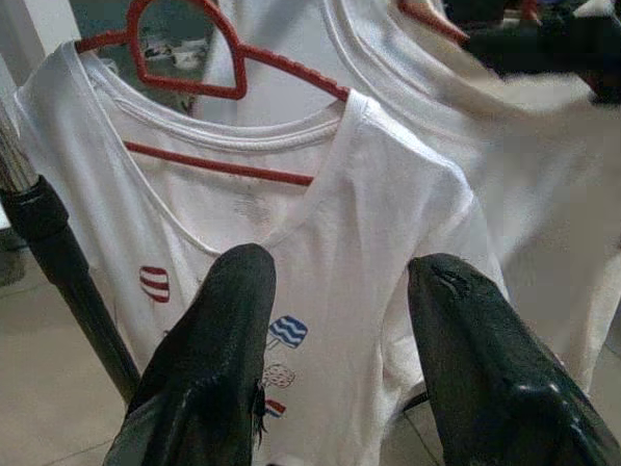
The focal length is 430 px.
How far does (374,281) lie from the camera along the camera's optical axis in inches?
12.02

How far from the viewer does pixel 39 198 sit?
0.807 feet

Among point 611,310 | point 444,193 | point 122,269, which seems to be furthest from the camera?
point 611,310

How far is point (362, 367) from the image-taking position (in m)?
0.371

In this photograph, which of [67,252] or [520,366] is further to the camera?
[67,252]

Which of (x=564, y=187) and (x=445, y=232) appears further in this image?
(x=564, y=187)

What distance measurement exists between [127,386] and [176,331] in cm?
35.8

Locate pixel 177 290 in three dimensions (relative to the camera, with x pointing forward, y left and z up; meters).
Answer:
(0.383, 0.120, -0.052)

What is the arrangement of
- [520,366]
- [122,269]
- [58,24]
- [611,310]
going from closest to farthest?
[520,366] → [122,269] → [611,310] → [58,24]

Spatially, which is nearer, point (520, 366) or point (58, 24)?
point (520, 366)

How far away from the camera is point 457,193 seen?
24.8 centimetres

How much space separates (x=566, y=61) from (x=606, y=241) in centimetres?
25.0

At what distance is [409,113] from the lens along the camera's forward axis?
371 mm

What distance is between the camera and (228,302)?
0.075 meters

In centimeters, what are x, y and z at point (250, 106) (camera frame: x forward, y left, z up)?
(27.1, 3.8, 8.0)

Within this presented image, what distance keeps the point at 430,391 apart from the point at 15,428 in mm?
1106

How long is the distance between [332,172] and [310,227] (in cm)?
4.9

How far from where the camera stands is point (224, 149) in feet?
0.944

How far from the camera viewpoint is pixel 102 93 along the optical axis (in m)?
0.290

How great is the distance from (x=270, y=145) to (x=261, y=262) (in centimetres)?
19.1

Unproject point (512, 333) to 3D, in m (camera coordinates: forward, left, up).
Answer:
(0.067, -0.032, -0.016)

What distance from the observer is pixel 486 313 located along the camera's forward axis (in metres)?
0.071

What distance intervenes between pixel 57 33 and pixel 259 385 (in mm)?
785
